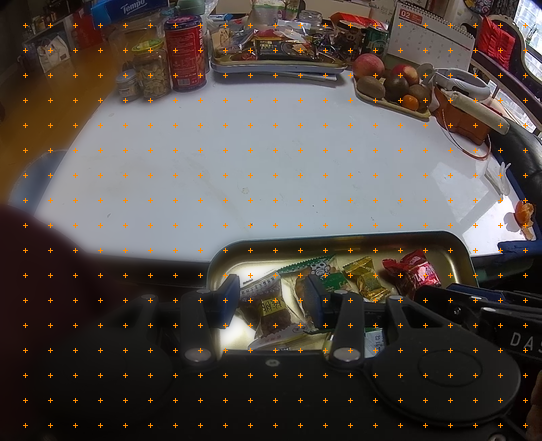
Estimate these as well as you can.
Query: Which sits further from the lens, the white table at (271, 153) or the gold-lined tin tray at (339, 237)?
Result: white table
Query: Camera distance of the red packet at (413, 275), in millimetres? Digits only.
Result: 227
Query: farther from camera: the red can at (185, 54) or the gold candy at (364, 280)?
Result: red can
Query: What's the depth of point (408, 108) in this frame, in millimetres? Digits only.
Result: 462
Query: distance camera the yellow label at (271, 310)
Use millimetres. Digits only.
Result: 206
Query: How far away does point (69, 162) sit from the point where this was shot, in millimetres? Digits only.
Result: 339
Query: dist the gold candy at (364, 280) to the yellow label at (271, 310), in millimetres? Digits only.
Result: 104
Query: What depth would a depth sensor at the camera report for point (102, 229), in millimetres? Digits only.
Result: 276
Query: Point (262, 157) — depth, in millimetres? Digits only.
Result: 357
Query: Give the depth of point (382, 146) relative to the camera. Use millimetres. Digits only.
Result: 397
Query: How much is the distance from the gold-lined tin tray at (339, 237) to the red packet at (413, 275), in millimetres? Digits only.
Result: 90
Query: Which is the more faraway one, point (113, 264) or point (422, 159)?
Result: point (422, 159)
